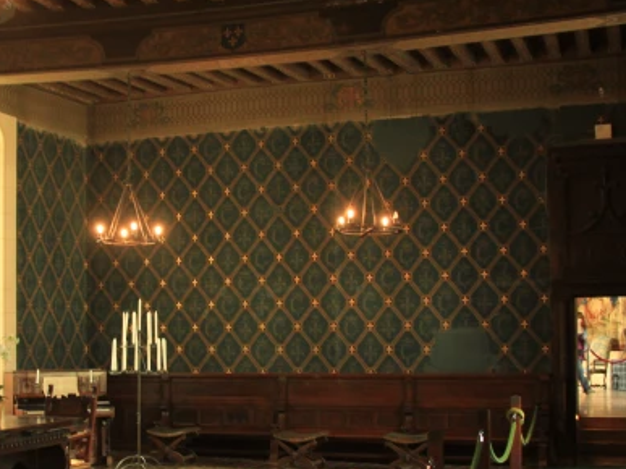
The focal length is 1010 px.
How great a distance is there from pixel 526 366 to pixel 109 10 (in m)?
6.45

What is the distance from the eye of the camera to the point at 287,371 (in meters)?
13.3

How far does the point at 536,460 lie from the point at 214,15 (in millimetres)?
6321

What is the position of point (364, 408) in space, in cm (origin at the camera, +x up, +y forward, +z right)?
(-217, 1261, 64)

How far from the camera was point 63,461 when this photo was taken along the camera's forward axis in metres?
8.32

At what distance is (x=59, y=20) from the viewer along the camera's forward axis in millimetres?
10349

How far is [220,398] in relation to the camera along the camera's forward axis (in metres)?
13.0

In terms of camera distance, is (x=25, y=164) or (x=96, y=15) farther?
(x=25, y=164)

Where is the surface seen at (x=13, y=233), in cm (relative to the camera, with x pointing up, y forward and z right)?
(2, 1252, -377)

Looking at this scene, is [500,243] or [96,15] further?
[500,243]

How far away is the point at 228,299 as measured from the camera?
44.8 ft

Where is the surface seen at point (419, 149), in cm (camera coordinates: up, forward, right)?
(106, 1309, 133)

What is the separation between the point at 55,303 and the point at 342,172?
4.23 m

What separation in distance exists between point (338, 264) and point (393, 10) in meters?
4.40

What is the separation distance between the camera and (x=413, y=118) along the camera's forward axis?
13.2m

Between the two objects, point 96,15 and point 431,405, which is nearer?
point 96,15

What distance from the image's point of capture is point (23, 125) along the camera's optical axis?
12.9 m

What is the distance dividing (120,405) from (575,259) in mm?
5990

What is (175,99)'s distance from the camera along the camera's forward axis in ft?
46.0

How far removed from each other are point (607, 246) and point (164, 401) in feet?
19.1

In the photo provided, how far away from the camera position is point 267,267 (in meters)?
13.5
